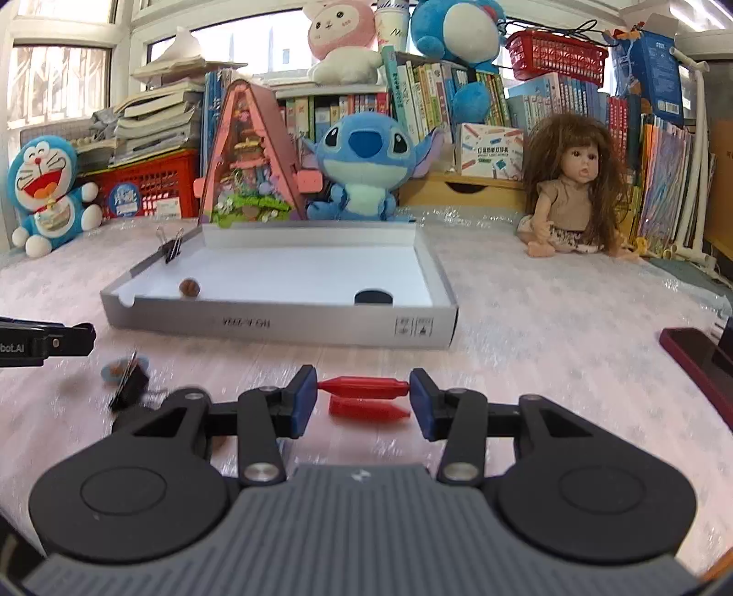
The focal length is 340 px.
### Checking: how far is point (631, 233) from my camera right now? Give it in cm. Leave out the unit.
52.3

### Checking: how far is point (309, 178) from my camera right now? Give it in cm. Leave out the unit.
51.0

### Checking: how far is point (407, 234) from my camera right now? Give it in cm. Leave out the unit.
44.2

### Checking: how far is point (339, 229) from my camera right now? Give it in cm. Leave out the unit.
44.1

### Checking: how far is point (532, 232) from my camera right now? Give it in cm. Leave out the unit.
47.2

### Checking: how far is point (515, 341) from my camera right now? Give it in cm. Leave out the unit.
25.6

